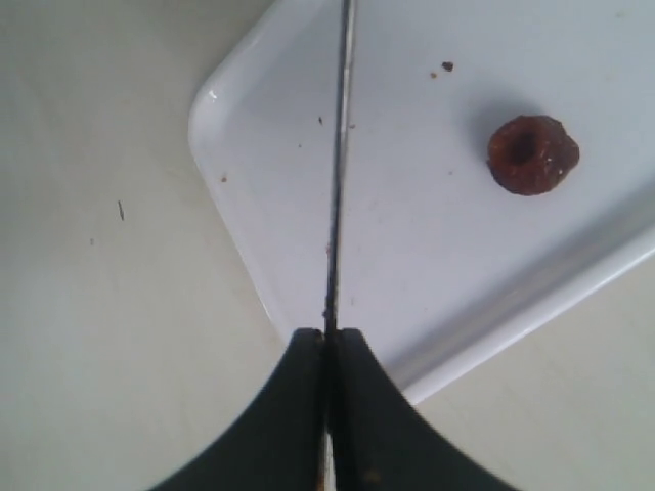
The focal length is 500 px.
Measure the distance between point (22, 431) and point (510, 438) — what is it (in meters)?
0.317

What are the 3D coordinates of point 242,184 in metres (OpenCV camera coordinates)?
(-0.043, -0.021, 0.259)

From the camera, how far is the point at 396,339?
203 mm

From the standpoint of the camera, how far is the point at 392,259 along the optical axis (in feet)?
0.684

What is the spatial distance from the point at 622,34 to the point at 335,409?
6.27 inches

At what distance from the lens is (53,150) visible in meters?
0.367

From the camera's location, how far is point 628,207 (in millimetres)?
165

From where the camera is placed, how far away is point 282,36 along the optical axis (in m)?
0.255

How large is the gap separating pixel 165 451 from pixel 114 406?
4.8 centimetres

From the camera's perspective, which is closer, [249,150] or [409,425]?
[409,425]

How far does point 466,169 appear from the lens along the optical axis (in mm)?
197

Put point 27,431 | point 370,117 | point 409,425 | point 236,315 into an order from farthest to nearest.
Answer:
point 27,431, point 236,315, point 370,117, point 409,425

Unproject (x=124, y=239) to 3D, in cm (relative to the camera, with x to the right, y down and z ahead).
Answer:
(-12.2, 0.9, 30.8)

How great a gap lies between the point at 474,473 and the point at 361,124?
0.179m

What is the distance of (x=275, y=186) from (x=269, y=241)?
0.027 meters

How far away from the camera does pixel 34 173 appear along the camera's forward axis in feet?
1.237

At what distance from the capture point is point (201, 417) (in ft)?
0.832

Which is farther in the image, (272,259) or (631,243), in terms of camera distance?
(272,259)

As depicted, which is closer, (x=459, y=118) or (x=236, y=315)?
(x=459, y=118)

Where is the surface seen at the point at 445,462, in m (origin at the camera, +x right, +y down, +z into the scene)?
(0.016, 0.031, 0.067)

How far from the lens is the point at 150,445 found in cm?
27.0

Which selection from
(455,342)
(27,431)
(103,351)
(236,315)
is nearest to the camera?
(455,342)

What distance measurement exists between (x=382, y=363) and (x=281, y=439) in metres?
0.137
